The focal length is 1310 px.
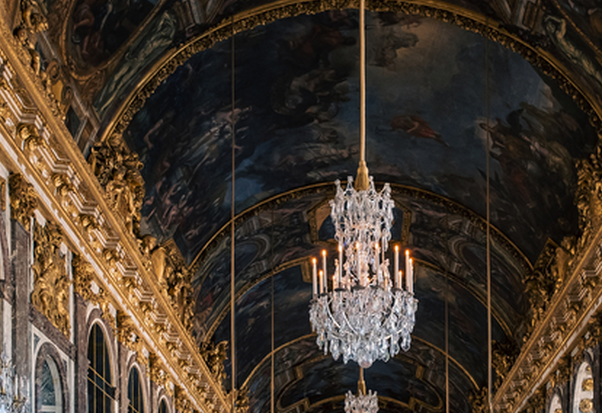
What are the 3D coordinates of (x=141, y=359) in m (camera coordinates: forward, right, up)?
(25.93, -3.14, -3.04)

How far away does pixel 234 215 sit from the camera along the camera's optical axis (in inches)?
1205

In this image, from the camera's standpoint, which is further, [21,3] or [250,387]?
[250,387]

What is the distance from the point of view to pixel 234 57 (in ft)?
76.9

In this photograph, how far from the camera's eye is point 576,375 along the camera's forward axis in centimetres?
2592

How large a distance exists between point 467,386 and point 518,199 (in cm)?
1805

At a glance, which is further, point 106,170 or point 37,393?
point 106,170

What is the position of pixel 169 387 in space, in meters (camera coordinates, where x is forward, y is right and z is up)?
(29.72, -2.98, -4.11)

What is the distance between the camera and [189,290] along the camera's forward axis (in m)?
30.8

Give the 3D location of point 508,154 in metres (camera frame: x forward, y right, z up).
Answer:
(26.36, 4.19, 1.04)

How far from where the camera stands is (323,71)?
25216mm

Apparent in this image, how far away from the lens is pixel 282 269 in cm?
3617

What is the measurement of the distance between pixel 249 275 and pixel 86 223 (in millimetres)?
14682

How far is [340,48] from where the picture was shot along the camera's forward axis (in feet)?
80.1

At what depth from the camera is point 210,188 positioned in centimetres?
2857

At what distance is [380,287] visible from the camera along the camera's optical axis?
1174cm

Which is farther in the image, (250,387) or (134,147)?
(250,387)

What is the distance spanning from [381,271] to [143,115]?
11843mm

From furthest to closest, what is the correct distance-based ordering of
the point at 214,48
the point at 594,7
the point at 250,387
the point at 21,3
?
the point at 250,387 → the point at 214,48 → the point at 594,7 → the point at 21,3

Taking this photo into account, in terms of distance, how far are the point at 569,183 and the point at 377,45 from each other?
14.6ft

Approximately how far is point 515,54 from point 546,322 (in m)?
7.87

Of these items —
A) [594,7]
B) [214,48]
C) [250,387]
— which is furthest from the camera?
[250,387]

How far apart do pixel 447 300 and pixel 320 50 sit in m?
15.1
